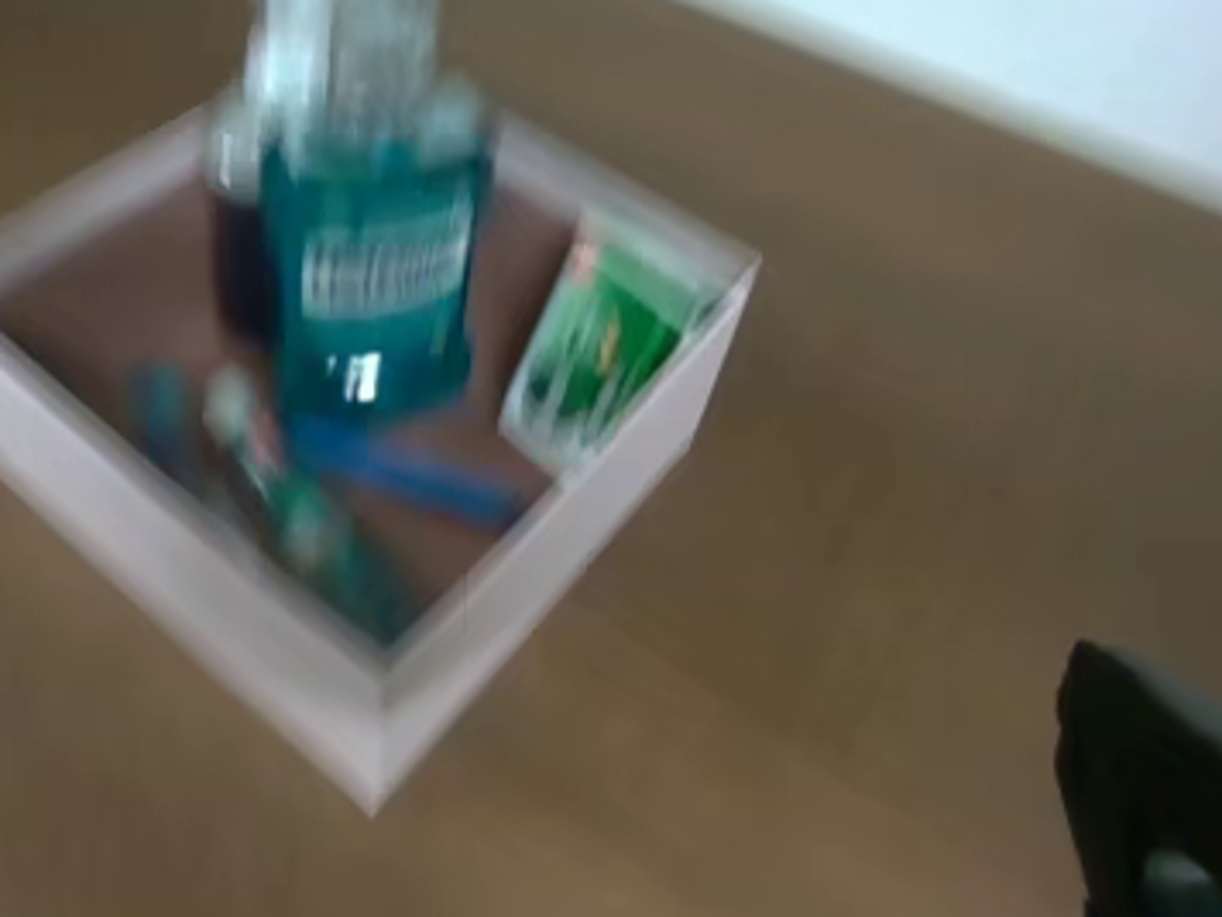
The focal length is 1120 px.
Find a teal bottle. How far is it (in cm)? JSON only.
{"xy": [382, 159], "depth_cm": 34.2}
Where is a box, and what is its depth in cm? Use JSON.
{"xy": [108, 242], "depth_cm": 39.8}
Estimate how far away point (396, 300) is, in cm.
38.7
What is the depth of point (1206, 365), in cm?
50.7
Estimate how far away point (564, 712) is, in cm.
36.9
